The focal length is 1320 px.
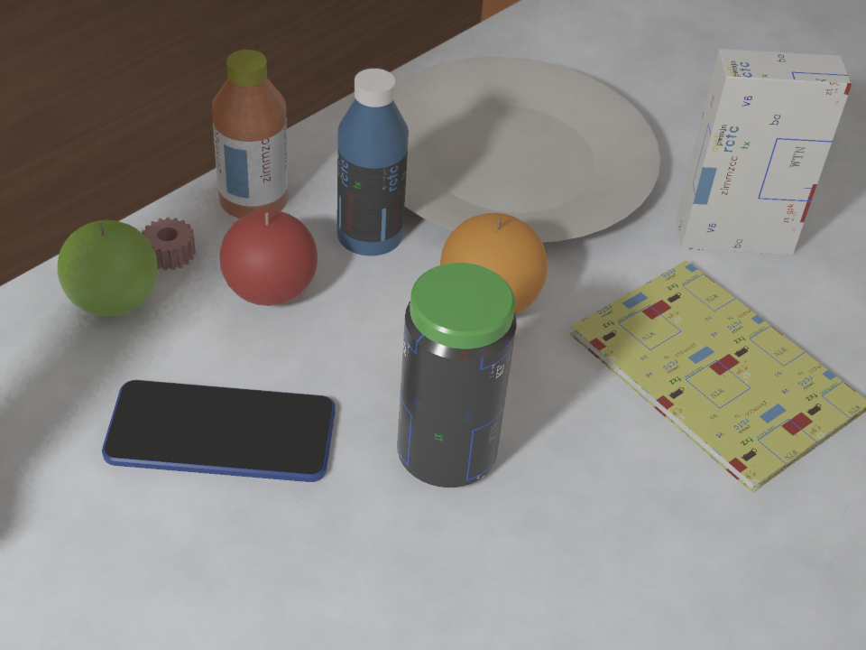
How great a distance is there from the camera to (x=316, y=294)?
102.5 cm

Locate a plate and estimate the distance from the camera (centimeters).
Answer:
(523, 146), 116.4 centimeters

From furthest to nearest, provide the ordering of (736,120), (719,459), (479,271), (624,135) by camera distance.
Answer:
(624,135)
(736,120)
(719,459)
(479,271)

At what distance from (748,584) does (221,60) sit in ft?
3.264

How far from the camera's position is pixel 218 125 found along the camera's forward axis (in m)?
1.025

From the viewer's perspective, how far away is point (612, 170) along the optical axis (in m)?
1.140

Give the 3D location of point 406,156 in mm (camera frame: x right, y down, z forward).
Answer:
(-20, -129, 1013)

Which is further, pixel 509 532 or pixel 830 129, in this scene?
pixel 830 129

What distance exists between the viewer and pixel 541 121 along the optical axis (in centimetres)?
119.1

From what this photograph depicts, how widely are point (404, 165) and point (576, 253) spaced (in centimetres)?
16.6

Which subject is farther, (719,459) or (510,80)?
(510,80)

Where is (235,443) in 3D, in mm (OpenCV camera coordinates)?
(-136, 82, 908)

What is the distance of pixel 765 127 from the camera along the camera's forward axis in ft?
3.271

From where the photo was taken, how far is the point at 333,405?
937mm

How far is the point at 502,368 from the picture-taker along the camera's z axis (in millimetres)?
829

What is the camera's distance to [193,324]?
995 mm

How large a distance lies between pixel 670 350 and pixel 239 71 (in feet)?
1.271

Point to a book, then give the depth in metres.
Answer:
(720, 374), 0.979 metres

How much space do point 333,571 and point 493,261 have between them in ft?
0.851
